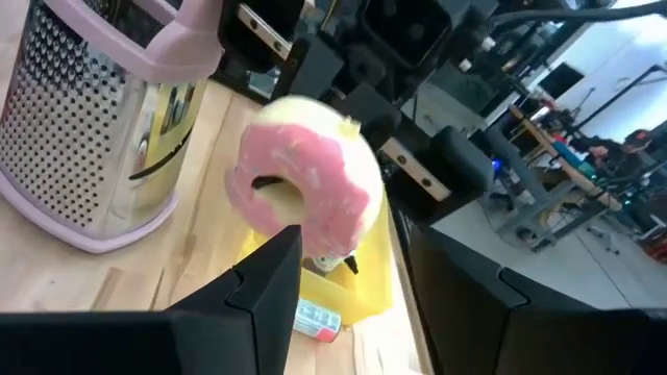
(1) After a quarter turn clockwise of the image, which of the pink-frosted donut or the grater lies closer to the right edge?
Solution: The grater
(2) Coming at the grater from the side nearest the gripper: is that from the left or right in the image?
Solution: Right
(3) Moving the grater away from the photo's centre by pulling: which side is the puller on, left or right?
Solution: Left
(4) If this were one lens of a stereo pair, which would show the larger disparity between left and right images: the grater or the pink-frosted donut?
Solution: The pink-frosted donut
